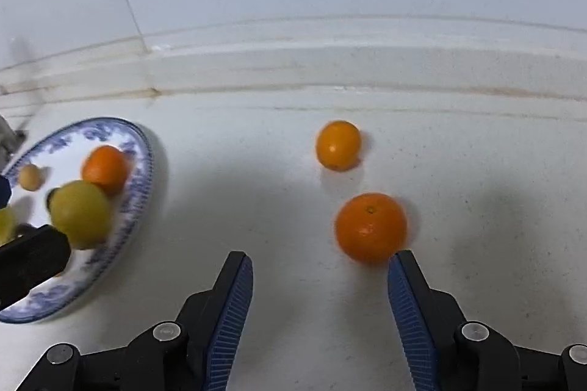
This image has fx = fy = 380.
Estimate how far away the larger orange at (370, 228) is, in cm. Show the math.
True size ≈ 3.9 cm
Edge pixels: (338, 245), (403, 212)
Apparent size = √((403 − 338)² + (245 − 212)²) = 73 px
Distance from the camera = focal length × true size ÷ apparent size = 380 × 3.9 ÷ 73 = 20.3 cm
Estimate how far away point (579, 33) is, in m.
0.25
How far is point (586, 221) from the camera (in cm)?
20.5
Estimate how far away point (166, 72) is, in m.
0.35
